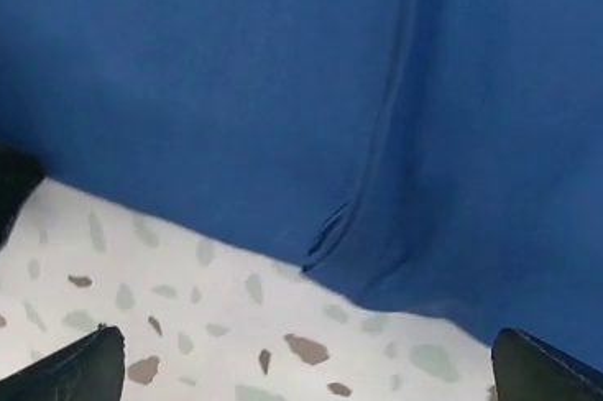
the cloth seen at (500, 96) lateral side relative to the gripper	right
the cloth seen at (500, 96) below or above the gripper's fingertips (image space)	above
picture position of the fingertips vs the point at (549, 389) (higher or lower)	higher
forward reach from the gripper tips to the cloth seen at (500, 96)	3.8in
